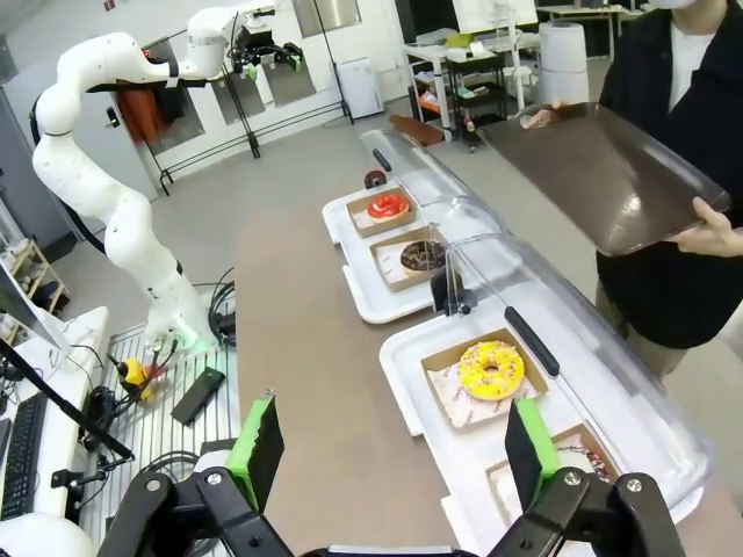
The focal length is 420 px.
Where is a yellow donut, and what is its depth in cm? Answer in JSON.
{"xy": [491, 366], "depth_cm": 59.4}
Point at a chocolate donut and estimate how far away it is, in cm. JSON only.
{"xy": [424, 255], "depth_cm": 78.2}
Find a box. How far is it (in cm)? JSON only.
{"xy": [356, 208], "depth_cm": 101.1}
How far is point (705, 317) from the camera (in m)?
0.581
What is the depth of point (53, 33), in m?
2.566
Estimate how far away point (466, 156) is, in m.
2.983
